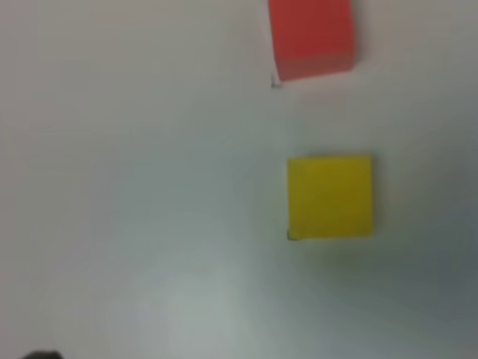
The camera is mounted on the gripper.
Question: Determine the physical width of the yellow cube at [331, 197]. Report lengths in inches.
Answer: 1.6

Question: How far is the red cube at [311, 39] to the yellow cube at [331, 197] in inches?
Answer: 3.0

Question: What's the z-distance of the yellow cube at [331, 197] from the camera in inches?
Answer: 10.8

